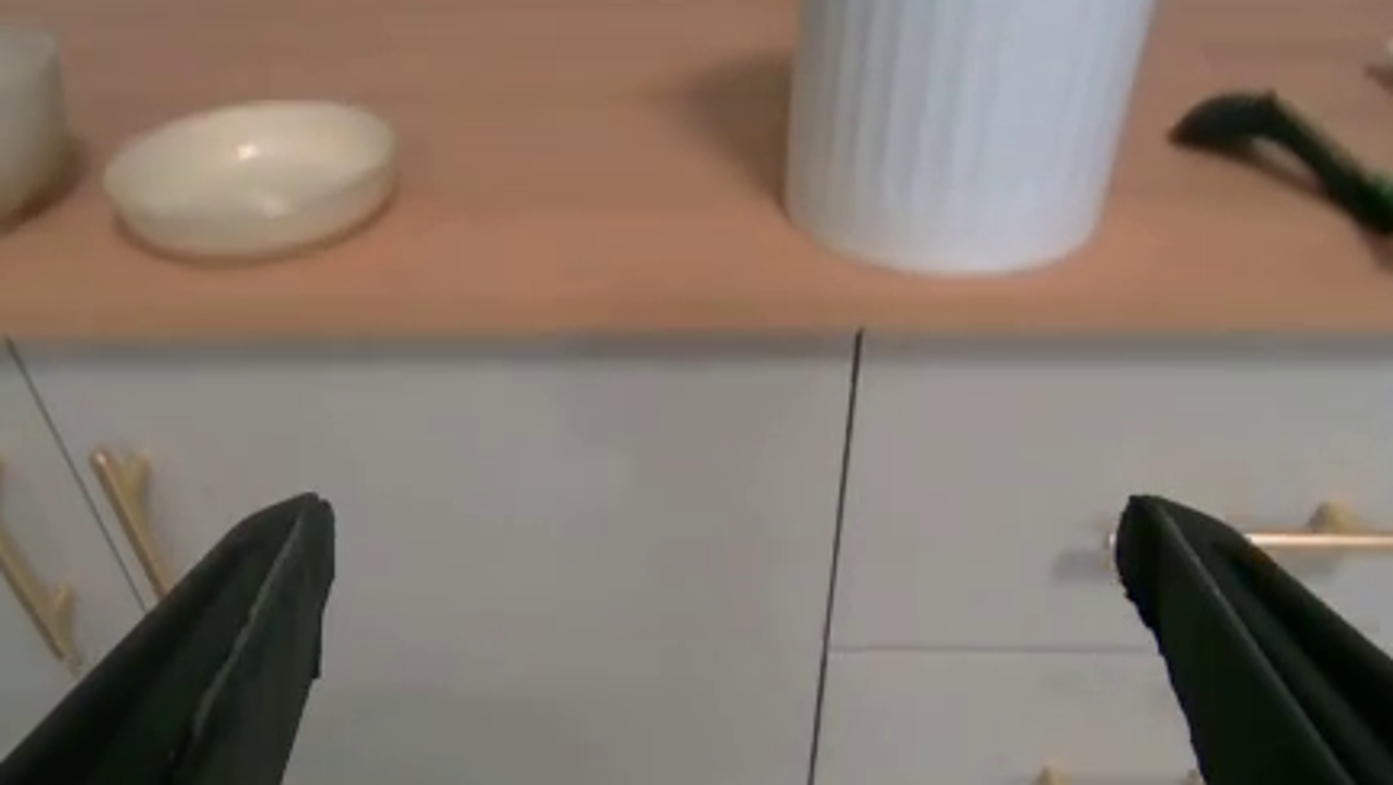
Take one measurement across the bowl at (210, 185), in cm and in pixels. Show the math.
Actual size ≈ 12.5 cm
Endpoints: (112, 195), (393, 167)
Apparent size = sqrt((393 - 112)^2 + (195 - 167)^2) = 282 px
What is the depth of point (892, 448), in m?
0.487
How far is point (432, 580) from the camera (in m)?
0.566
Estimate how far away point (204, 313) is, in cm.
43.3
